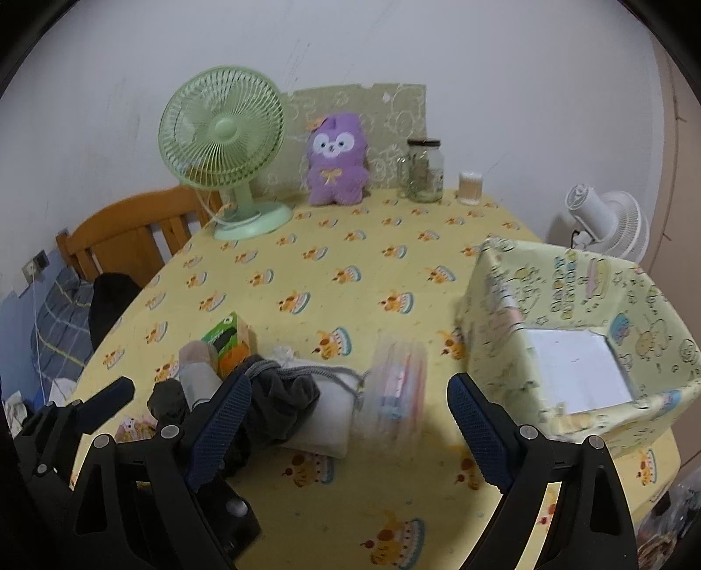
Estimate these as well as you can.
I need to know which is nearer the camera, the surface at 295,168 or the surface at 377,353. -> the surface at 377,353
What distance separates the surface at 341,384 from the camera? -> roughly 0.190 m
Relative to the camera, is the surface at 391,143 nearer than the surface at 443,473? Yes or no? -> no
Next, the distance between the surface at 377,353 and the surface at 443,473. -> roughly 0.114 m
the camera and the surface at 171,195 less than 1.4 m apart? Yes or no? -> yes
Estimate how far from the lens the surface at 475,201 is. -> roughly 0.528 m
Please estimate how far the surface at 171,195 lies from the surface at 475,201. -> roughly 0.801 m
